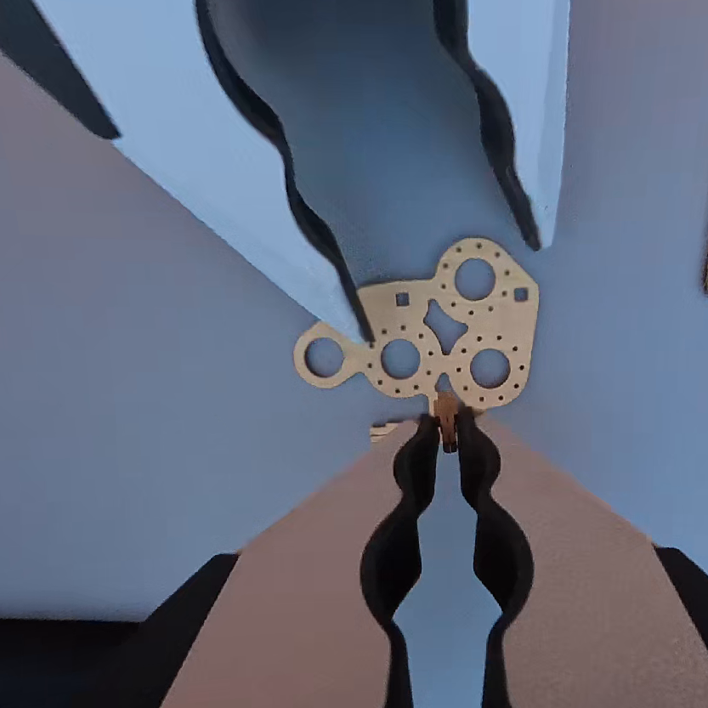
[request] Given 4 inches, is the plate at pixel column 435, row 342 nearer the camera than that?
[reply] nope
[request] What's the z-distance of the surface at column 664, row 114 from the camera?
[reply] 7 inches
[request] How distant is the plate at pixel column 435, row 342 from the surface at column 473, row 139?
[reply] 2 inches
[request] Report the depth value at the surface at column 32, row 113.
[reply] 8 inches
